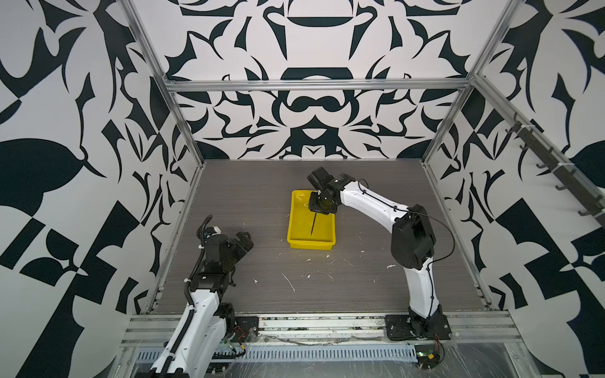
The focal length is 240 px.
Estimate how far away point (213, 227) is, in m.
0.786
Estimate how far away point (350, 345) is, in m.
0.728
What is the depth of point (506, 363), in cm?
71.1
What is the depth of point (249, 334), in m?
0.737
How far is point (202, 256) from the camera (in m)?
0.643
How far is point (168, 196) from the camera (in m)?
1.010
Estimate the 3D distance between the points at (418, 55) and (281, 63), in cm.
51.1
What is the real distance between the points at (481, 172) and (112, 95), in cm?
127.4
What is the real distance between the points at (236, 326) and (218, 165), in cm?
76.7
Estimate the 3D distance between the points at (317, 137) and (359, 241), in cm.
53.6
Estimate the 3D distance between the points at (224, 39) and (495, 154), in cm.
103.3
